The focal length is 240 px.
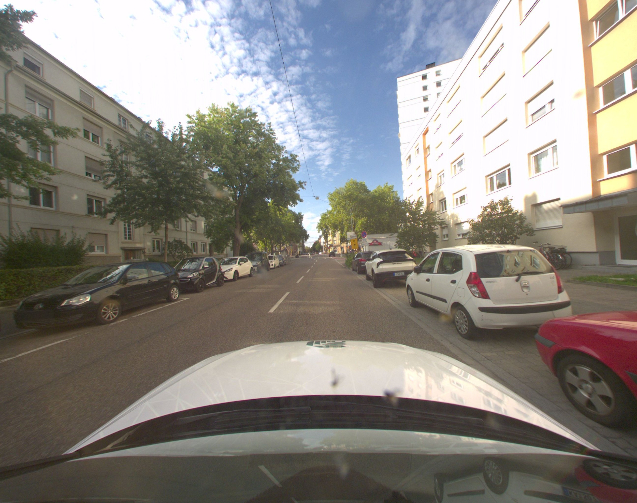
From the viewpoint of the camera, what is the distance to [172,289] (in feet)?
26.5

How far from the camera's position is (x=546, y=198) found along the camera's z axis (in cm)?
1192

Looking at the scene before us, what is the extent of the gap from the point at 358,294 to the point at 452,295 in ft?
14.7

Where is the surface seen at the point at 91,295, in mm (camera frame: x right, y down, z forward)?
(-5216, 997, 5360)

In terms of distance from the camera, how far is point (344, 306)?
668 cm

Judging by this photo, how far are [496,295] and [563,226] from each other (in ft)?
37.4

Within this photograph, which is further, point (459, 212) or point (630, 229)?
point (459, 212)

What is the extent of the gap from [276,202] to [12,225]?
60.9 feet

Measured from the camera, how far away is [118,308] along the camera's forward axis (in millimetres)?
5872

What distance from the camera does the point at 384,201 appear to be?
5852 cm

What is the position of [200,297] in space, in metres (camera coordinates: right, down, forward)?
(-4.55, 1.74, 8.86)

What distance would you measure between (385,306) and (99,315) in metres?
6.91

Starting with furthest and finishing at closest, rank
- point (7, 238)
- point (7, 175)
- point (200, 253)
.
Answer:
point (200, 253) > point (7, 238) > point (7, 175)

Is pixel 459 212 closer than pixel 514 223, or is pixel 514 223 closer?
pixel 514 223

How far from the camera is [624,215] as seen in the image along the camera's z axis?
9.32 m

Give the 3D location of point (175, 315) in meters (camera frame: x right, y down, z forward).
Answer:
(-3.79, 1.66, 6.14)

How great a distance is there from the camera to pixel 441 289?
15.3ft

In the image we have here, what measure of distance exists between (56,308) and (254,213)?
78.7ft

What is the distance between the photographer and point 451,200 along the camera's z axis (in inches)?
870

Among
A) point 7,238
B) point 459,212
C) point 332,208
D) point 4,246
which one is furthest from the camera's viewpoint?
point 332,208

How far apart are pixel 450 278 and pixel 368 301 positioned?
3.30 meters

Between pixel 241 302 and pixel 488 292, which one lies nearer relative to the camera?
pixel 488 292

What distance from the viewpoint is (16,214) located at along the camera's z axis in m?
14.4
